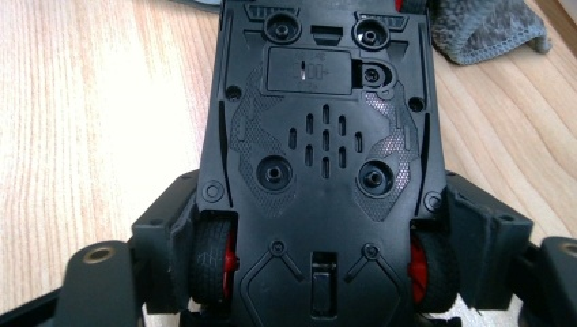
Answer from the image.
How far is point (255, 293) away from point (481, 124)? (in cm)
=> 11.4
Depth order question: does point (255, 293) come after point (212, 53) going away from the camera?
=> No.
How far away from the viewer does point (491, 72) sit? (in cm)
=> 13.3
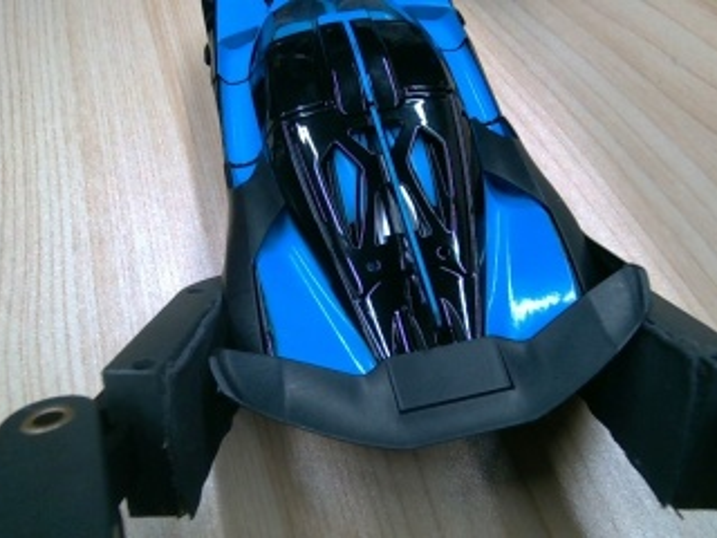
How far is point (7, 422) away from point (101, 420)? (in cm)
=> 1.0
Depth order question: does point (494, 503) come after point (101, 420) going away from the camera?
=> Yes.
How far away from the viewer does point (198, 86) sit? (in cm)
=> 14.8
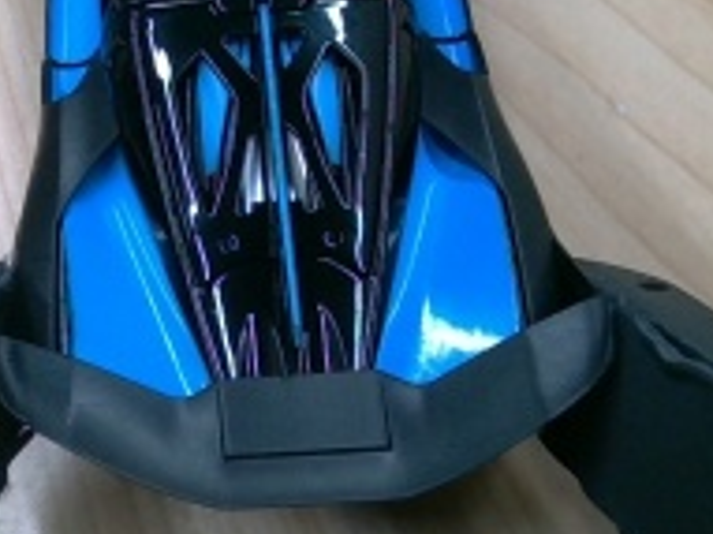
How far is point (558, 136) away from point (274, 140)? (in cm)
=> 7.3
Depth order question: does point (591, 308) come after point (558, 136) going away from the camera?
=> No.
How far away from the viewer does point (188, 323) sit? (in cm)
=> 8.0
